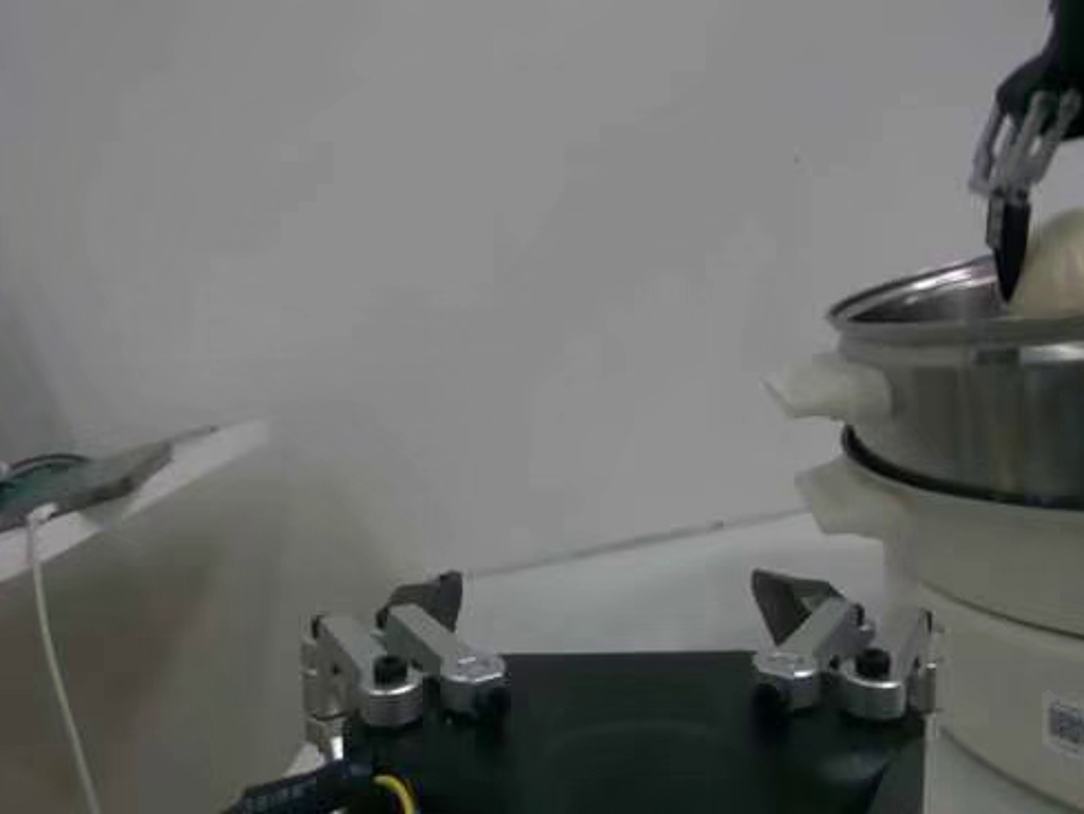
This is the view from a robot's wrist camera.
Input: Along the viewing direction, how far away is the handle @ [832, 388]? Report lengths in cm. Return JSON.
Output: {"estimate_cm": 34.5}
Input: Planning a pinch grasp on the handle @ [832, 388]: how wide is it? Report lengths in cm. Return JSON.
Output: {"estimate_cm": 5.7}
